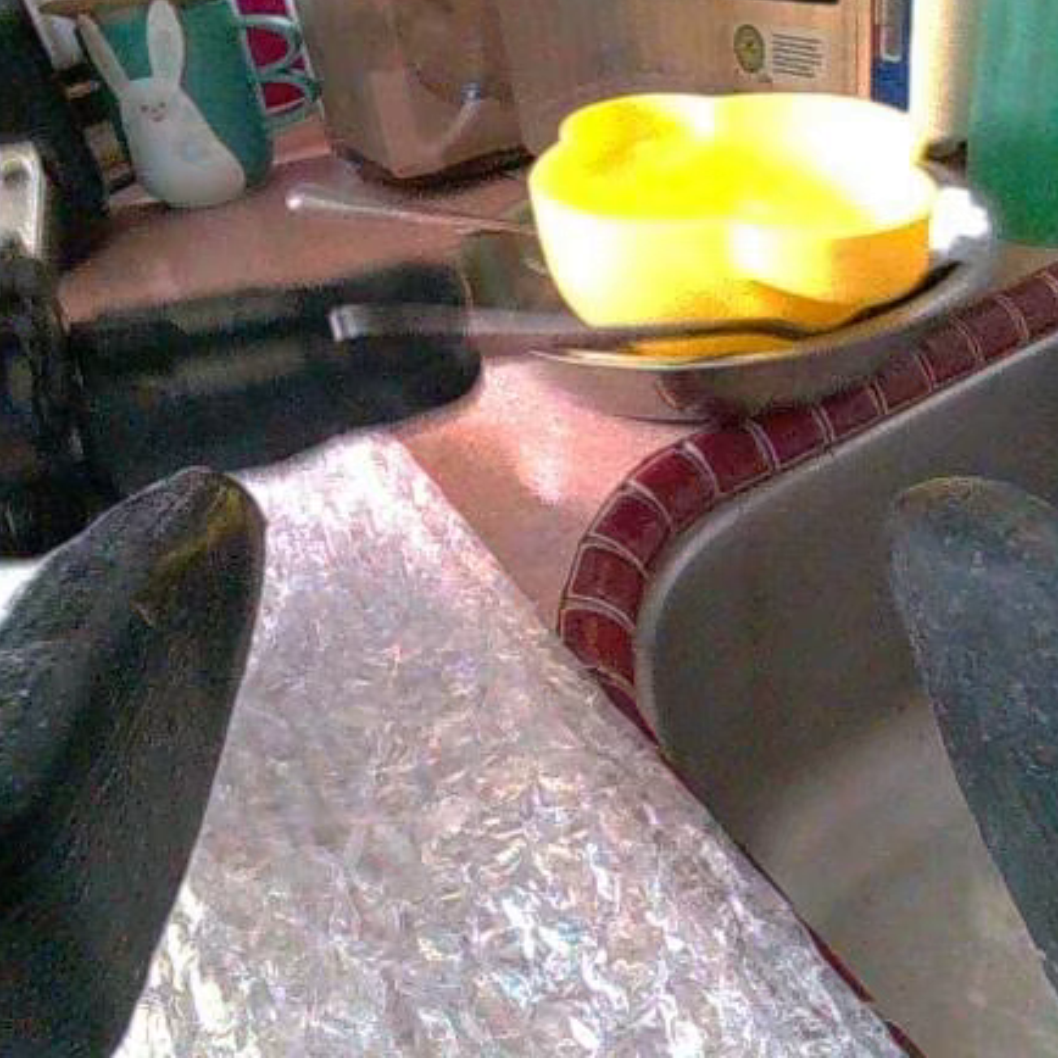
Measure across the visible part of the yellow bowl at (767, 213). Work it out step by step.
Real size ~ 9.8 cm
Opposite edges: (535, 213), (930, 213)
Apparent size = 930 - 535 = 395 px
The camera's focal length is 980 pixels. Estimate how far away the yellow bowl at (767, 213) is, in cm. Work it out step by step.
Distance = focal length * real size / apparent size = 980 * 9.8 / 395 = 24.3 cm
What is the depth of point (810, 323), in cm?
24.9
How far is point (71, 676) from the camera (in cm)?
6.4
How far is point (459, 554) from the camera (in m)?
0.22
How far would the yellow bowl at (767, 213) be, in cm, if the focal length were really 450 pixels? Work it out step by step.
Distance = focal length * real size / apparent size = 450 * 9.8 / 395 = 11.2 cm
